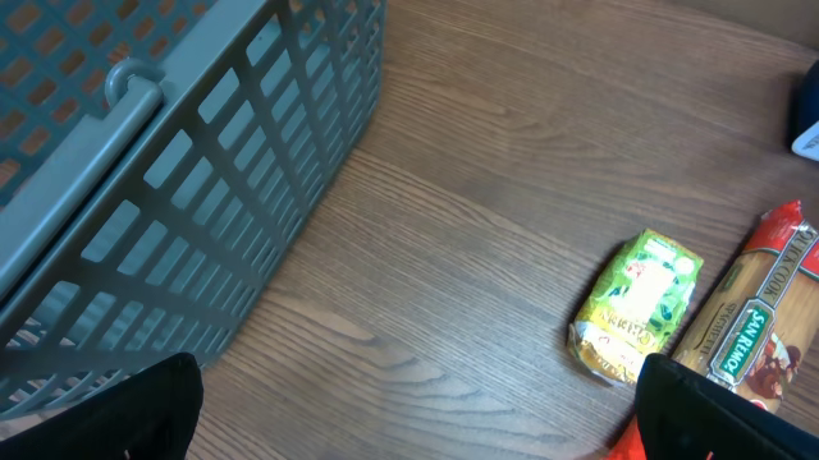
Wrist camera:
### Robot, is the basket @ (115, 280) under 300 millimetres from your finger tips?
yes

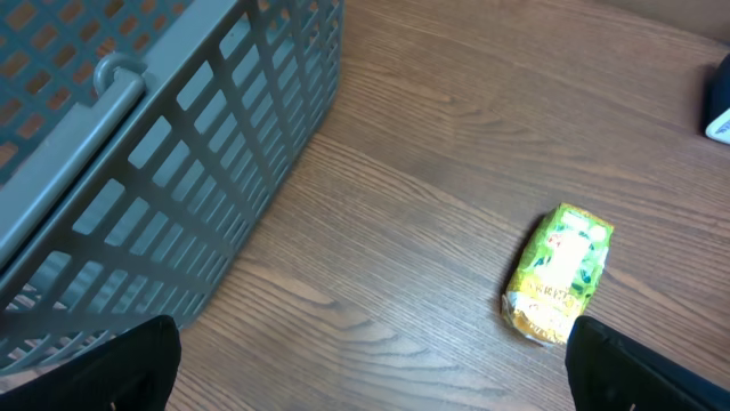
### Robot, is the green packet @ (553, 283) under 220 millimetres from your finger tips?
no

